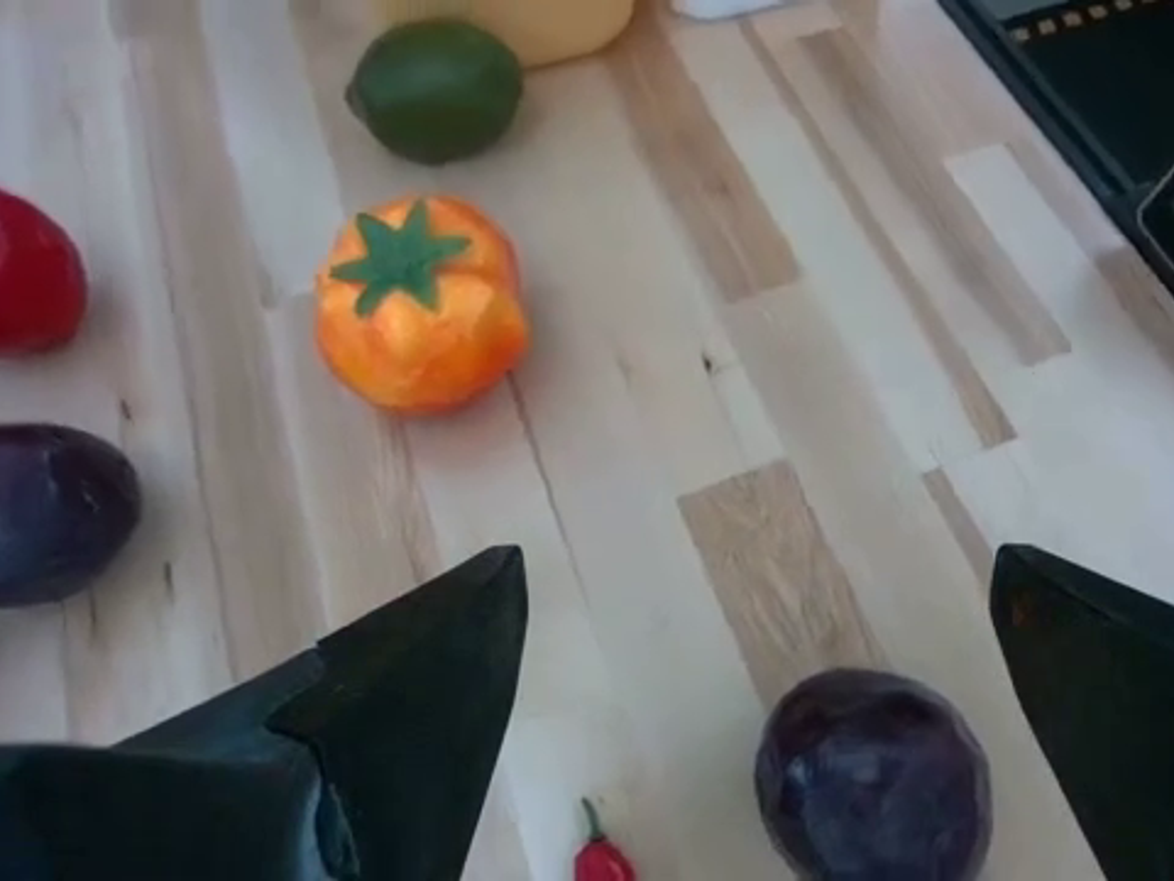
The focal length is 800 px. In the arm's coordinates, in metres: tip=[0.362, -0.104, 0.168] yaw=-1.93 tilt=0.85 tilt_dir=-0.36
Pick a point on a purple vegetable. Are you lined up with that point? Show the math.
Purple vegetable: at (871, 772)
Going straight down, the gripper lands at: (720, 756)
Gap right in the image ≈ 0.037 m
Gap up in the image ≈ -0.011 m
Image right, in the arm's axes = (cos(yaw), sin(yaw)) = (cos(-1.93), sin(-1.93)) = (-0.352, -0.936)
Image up, in the arm's axes = (-sin(yaw), cos(yaw)) = (0.936, -0.352)
Move = gap right · image right + gap up · image up = 0.037 · (-0.352, -0.936) + (-0.011) · (0.936, -0.352) = (-0.023, -0.031) m
Target = tip + move = (0.362, -0.104) + (-0.023, -0.031) = (0.339, -0.135) m
Length of the move = √((-0.023)² + (-0.031)²) = 0.039 m
Lined up (within 0.02 m)? 0.039 ≥ 0.02, so no
